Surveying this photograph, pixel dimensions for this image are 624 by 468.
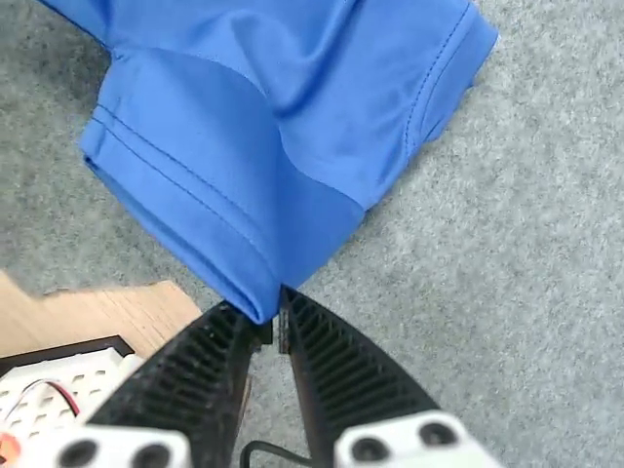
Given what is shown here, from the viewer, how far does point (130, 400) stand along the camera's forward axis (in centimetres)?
8.5

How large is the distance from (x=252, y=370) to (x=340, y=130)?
0.14 m

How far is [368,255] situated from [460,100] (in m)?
0.10

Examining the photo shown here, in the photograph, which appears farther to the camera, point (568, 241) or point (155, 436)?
point (568, 241)

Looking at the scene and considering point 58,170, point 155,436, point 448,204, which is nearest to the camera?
point 155,436

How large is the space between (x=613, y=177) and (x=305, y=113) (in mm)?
210

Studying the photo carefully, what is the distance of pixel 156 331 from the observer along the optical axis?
9.42 inches

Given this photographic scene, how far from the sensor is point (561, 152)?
27.5 centimetres

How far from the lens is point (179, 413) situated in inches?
3.31

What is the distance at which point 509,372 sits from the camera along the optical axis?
0.29 m

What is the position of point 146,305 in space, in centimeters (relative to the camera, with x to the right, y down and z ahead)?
(-8.5, 4.2, 23.6)

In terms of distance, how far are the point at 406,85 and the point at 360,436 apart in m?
0.19

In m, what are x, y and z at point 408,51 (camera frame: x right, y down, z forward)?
(0.052, -0.091, 0.229)

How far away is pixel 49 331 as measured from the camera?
0.748 feet

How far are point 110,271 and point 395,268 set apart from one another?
157mm

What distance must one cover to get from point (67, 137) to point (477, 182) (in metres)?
0.23

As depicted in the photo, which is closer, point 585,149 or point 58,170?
point 58,170

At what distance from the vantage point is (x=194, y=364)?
0.318 ft

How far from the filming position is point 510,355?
28.7cm

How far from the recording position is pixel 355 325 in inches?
10.30

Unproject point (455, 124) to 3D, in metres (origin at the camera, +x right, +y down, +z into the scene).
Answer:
(0.087, -0.060, 0.258)

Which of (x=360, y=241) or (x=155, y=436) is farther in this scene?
(x=360, y=241)

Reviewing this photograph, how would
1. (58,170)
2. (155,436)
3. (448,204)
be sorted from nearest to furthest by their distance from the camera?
(155,436) < (58,170) < (448,204)
